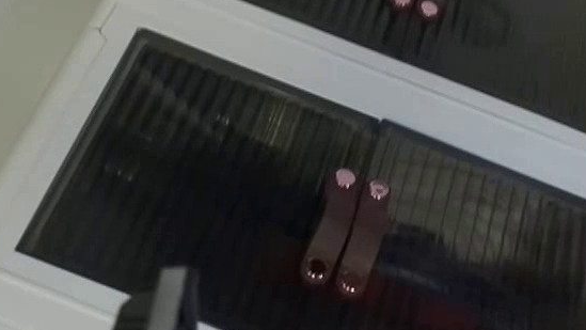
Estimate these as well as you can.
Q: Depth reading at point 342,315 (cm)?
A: 49.3
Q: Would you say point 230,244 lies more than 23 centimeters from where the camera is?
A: Yes
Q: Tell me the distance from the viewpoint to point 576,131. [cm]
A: 56.5
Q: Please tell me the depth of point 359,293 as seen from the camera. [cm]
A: 49.9
